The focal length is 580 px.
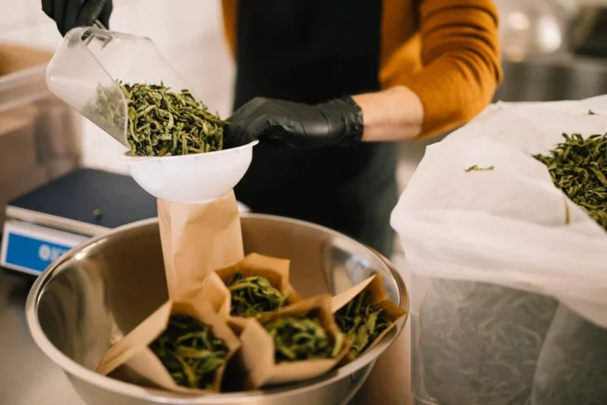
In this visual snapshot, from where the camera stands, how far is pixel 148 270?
2.52 ft

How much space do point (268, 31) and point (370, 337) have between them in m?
0.72

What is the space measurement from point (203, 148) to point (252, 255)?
0.16 m

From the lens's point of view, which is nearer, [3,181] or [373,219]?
[3,181]

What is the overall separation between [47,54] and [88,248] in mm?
587

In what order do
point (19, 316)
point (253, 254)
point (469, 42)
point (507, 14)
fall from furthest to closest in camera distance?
point (507, 14), point (469, 42), point (19, 316), point (253, 254)

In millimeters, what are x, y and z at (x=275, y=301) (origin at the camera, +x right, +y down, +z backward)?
(-28, 100, -584)

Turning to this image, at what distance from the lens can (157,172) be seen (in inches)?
23.8

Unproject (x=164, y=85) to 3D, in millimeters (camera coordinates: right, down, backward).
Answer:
(-183, -154, -765)

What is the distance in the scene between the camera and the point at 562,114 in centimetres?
74

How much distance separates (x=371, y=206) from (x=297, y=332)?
2.18 feet

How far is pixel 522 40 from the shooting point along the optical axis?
2115 mm

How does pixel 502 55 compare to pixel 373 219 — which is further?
pixel 502 55

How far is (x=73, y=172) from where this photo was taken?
3.45ft

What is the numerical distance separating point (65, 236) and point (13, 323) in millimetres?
137

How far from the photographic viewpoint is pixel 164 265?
2.34 feet

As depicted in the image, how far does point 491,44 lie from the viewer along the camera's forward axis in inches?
39.0

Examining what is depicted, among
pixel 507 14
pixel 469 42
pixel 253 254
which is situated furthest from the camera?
pixel 507 14

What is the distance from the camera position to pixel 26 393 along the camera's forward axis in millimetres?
655

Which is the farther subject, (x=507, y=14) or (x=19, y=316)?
(x=507, y=14)

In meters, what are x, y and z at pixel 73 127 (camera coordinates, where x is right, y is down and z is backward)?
(-0.43, -0.14, -1.10)

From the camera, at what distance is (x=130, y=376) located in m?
0.52

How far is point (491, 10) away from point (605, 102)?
0.99 feet
